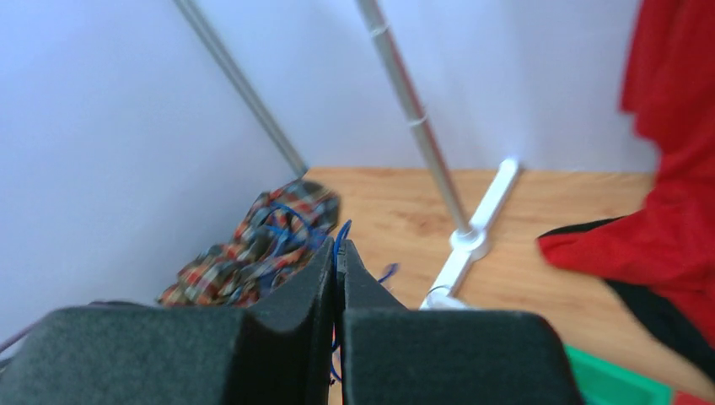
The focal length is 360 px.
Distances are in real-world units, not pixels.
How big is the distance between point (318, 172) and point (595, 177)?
24.88 inches

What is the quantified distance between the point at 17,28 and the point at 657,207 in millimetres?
978

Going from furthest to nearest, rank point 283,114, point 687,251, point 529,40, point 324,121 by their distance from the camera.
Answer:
point 283,114, point 324,121, point 529,40, point 687,251

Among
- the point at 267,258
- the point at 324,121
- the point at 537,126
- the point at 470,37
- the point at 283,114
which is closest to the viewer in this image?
the point at 470,37

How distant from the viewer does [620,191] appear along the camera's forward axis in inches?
21.28

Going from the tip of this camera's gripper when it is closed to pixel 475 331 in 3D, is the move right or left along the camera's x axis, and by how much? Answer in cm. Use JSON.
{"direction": "right", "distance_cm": 1.7}

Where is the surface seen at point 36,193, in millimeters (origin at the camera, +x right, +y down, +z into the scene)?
(-540, -11, 610)

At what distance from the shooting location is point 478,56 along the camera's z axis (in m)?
0.547

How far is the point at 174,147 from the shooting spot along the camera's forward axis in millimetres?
775

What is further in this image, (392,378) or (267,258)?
(267,258)

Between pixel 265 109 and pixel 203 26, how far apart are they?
0.734 feet

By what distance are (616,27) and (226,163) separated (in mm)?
770

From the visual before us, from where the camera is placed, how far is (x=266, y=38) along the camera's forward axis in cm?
74.3

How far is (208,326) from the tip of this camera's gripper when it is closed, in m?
0.117

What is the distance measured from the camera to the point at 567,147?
58.1cm

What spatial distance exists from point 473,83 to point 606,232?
29.2 cm

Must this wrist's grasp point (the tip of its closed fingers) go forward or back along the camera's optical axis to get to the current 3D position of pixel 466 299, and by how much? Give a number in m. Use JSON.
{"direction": "forward", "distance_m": 0.383}

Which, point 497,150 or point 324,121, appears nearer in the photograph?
point 497,150

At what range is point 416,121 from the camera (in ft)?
1.436

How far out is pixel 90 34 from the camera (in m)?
0.652

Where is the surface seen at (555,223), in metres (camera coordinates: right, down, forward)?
(0.309, 0.035, 0.554)

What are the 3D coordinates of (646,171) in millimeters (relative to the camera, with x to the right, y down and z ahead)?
(441, -43, 542)

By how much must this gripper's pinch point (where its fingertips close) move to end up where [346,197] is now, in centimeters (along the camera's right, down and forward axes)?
(-1.3, -2.7, 69.7)

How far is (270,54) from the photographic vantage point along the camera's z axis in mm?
772

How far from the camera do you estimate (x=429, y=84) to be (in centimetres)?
62.8

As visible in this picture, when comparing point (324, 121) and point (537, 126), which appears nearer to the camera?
point (537, 126)

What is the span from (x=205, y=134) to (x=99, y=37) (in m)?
0.257
